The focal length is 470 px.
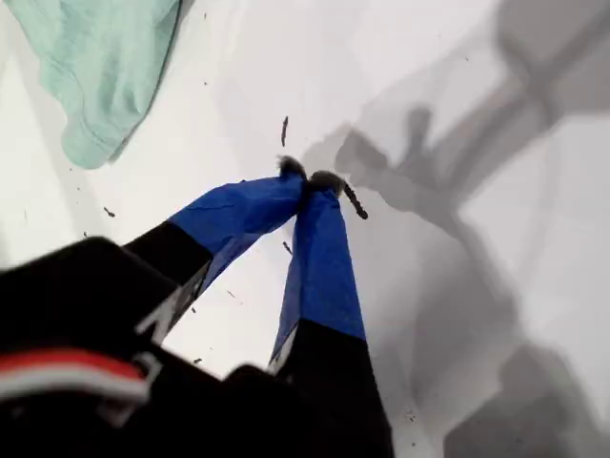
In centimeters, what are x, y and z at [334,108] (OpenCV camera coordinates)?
(1.2, -4.7, 18.1)

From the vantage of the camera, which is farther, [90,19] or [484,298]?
[90,19]

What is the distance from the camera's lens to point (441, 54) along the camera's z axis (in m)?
0.154

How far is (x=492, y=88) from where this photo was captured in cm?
14.7

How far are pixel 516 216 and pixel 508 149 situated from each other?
0.070ft

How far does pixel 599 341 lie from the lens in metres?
0.145

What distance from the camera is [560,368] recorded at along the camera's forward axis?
0.503 feet

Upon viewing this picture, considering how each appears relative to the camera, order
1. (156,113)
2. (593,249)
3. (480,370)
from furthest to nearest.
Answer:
(156,113)
(480,370)
(593,249)

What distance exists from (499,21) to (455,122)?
3.2cm

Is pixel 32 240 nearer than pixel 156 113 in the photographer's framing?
No

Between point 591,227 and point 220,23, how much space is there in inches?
6.55

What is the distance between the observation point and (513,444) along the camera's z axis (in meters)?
0.167

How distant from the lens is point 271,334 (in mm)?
227

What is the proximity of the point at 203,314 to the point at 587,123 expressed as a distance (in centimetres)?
19.8

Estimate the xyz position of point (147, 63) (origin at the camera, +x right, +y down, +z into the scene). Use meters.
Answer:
(-0.077, -0.083, 0.235)

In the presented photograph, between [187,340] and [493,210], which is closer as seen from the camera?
[493,210]

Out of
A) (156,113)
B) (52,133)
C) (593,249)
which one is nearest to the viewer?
(593,249)

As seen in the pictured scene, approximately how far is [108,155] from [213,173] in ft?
0.291

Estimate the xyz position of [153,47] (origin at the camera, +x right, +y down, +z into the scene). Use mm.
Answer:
(-72, -88, 229)

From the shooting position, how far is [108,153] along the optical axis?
0.277 meters

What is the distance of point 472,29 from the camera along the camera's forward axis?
14.7cm

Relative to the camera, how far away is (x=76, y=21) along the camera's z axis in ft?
0.905
